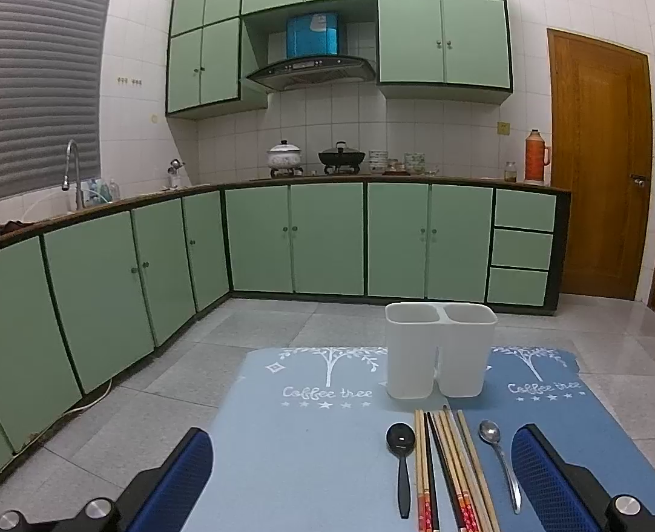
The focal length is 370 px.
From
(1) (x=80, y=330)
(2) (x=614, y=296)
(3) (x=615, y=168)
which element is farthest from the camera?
(2) (x=614, y=296)

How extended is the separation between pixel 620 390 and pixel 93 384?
89.98 inches

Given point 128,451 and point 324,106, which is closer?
point 128,451

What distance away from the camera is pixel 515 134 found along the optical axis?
2219 mm

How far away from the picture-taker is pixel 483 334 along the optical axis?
45.0 cm

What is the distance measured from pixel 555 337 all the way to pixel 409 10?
6.796 ft

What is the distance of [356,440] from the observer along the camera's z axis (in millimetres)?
415

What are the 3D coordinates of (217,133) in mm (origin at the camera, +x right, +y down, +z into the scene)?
(-901, -1092, 2795)

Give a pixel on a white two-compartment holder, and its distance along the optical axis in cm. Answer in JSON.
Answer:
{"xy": [439, 349], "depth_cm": 47.3}

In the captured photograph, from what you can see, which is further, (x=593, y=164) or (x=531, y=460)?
(x=593, y=164)

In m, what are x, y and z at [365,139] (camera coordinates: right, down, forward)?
(0.251, -0.903, 2.520)

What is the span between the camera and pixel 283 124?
2.643 metres

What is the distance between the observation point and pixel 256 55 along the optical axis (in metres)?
2.352

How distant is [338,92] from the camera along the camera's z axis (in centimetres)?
248.3

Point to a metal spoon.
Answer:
(502, 461)

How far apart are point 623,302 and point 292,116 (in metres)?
2.862

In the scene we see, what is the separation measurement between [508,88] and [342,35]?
3.868ft

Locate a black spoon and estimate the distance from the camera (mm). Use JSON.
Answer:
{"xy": [402, 467], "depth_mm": 353}

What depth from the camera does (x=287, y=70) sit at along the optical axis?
2105 millimetres

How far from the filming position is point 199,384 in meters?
1.451
